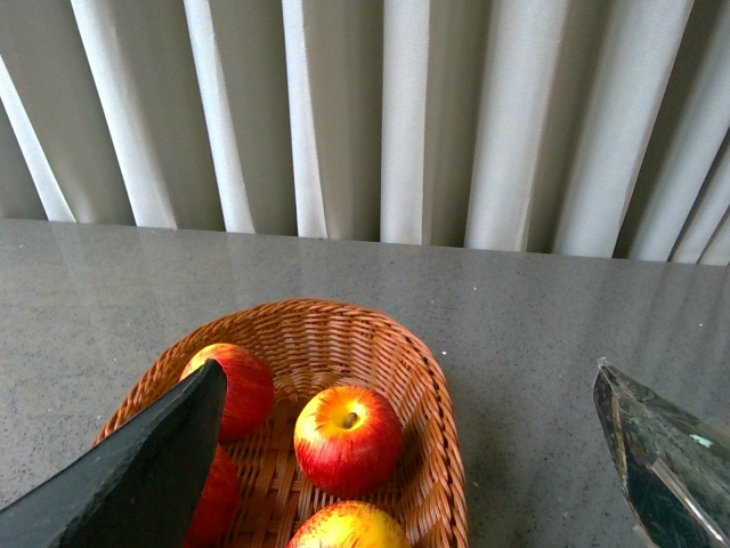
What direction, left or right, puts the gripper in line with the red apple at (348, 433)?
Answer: Easy: left.
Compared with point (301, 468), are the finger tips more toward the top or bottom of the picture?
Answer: The finger tips are nearer the top of the picture than point (301, 468).
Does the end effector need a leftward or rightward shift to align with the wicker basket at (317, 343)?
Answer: The answer is left.
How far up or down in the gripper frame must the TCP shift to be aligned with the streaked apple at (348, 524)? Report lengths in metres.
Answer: You'd move 0.151 m down.
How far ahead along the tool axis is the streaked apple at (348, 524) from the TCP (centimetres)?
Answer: The streaked apple at (348, 524): 5.9 cm.
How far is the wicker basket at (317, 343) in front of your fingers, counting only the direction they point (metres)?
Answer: 0.269 m ahead.
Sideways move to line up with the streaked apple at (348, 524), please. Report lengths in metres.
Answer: Just about 0.017 m left.
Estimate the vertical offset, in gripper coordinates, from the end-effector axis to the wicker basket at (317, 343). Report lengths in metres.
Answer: You'd move 0.199 m down.
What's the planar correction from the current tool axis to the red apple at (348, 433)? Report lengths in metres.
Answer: It's 0.019 m left and 0.158 m down in the gripper's frame.
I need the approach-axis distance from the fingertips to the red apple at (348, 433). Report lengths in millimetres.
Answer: That'd be 124 mm.
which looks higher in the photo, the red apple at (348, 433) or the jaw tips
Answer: The jaw tips are higher in the photo.
